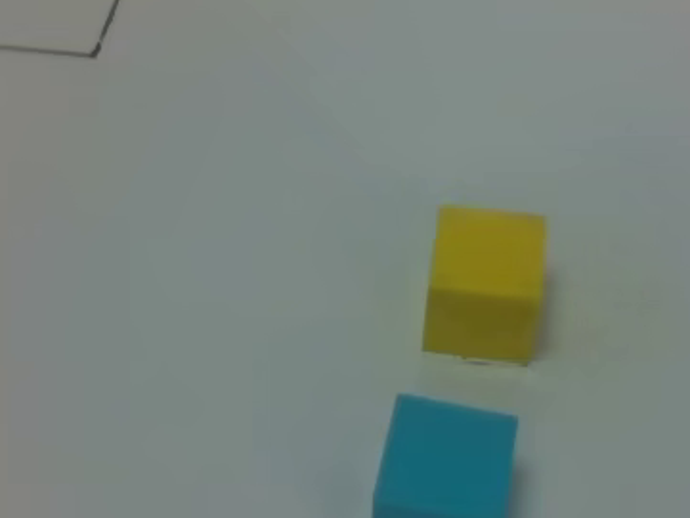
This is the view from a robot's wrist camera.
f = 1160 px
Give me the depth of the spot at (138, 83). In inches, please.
The camera is 21 inches from the spot at (138, 83).
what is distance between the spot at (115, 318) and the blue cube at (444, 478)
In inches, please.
Estimated: 6 inches.
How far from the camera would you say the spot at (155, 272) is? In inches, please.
Approximately 18 inches.
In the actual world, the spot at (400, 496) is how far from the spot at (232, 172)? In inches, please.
My estimate is 7 inches.
